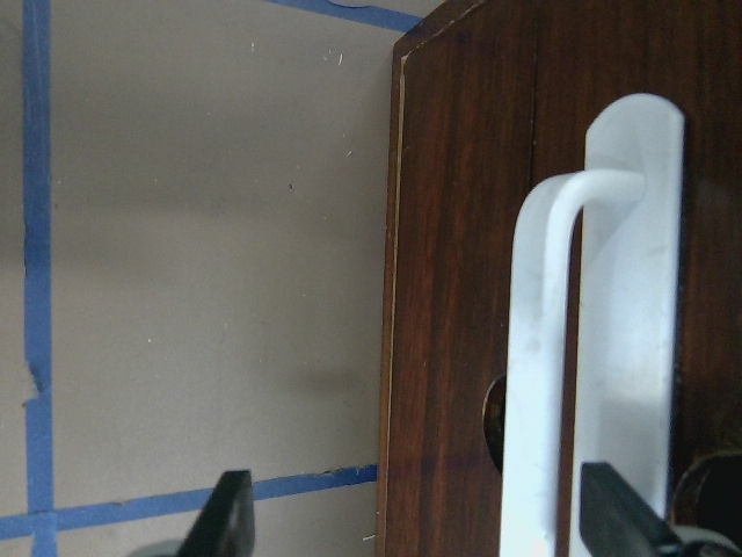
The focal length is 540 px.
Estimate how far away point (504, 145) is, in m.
0.196
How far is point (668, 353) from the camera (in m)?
0.128
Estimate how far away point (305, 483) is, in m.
0.279
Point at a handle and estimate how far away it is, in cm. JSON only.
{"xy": [627, 188], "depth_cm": 13.3}
